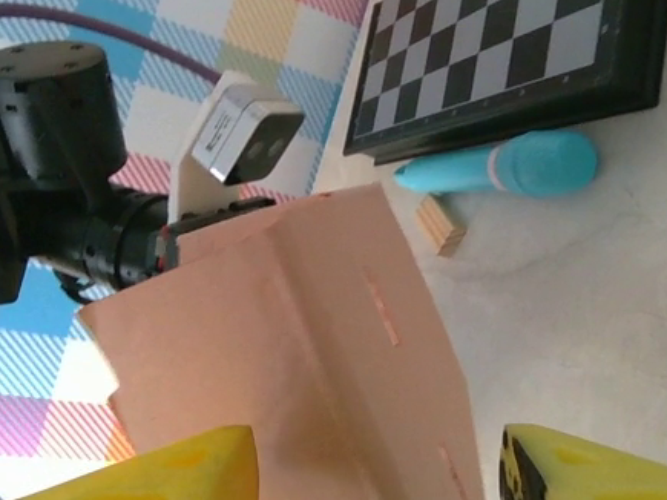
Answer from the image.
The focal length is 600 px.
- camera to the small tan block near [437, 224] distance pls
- 51.2 cm
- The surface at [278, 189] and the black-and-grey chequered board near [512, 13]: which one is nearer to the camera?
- the black-and-grey chequered board near [512, 13]
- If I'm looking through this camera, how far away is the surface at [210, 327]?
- 9.6 cm
